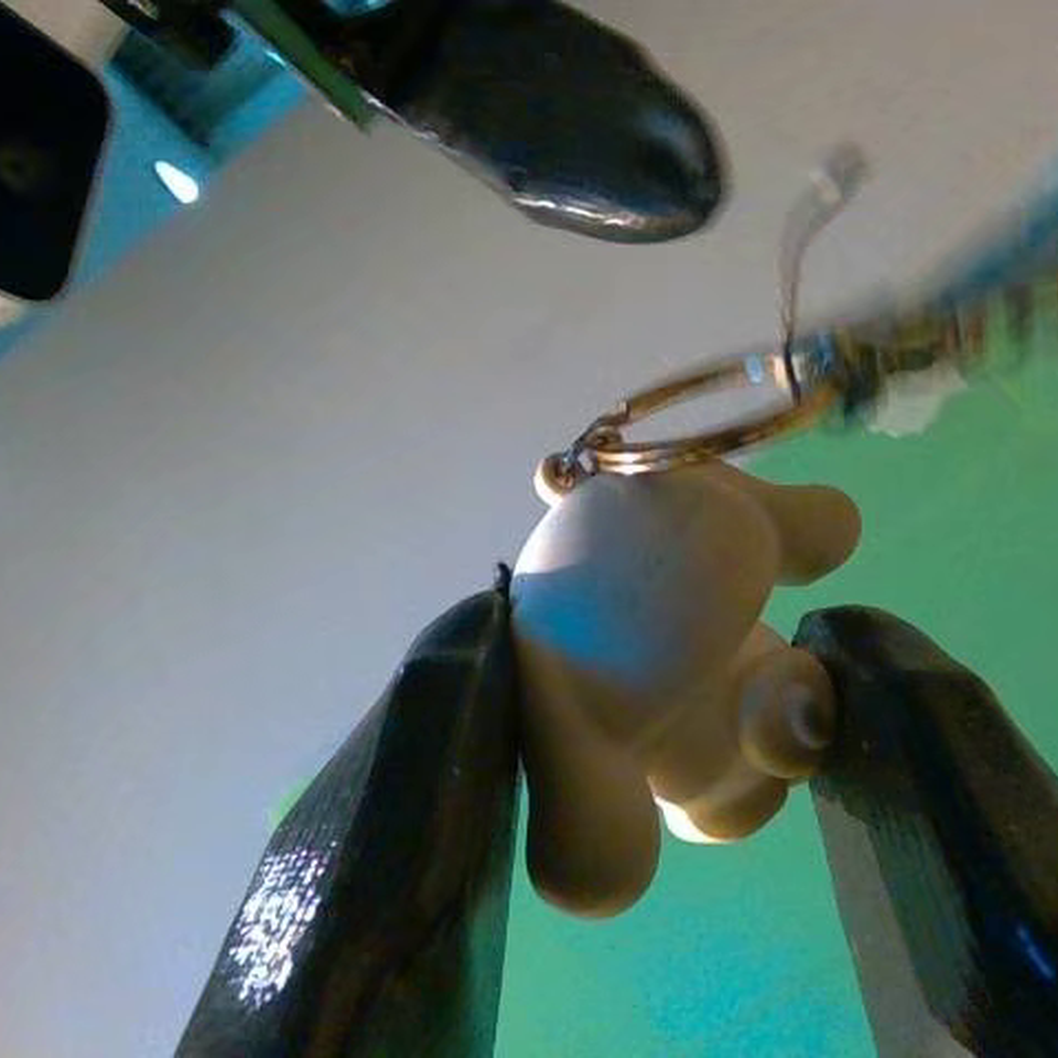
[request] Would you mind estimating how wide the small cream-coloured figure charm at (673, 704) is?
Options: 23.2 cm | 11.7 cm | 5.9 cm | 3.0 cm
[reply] 3.0 cm
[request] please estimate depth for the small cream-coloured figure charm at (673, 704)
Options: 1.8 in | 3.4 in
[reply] 3.4 in
